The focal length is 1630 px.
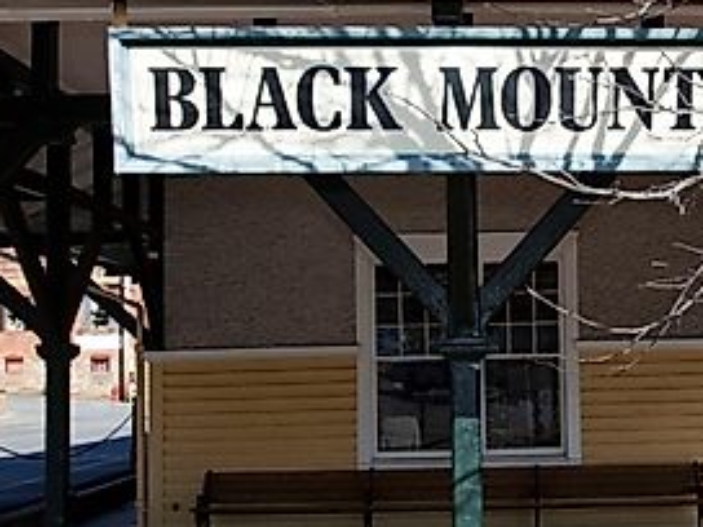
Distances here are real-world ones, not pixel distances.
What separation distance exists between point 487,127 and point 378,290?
6.42 meters

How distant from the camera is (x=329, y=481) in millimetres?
13038

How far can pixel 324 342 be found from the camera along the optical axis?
13.3m

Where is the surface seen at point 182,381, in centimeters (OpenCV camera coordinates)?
(-135, 94, 1330)

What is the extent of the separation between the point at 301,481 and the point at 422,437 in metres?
1.07

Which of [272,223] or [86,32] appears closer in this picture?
[86,32]

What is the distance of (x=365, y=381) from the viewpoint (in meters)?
13.3

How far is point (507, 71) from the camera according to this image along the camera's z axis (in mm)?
6962

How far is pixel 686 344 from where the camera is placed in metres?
13.0

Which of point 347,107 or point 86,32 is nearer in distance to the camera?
point 347,107

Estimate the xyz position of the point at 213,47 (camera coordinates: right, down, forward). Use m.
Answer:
(-0.59, -0.92, 6.99)

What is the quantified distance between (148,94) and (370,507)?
648 cm

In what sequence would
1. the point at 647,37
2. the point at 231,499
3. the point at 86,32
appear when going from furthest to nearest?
the point at 231,499 > the point at 86,32 > the point at 647,37

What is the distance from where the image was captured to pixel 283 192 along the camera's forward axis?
43.9 feet

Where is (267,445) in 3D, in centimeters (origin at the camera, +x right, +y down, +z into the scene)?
(-66, 146, 1329)

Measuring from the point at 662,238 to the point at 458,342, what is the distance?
242 inches

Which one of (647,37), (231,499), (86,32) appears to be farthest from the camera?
(231,499)

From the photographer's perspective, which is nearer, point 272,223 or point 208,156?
point 208,156

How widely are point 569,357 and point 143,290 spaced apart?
3.51 metres

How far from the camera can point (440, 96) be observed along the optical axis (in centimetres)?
701

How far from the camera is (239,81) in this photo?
701cm

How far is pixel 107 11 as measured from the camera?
7397mm

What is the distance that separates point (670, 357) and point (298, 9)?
6.69m
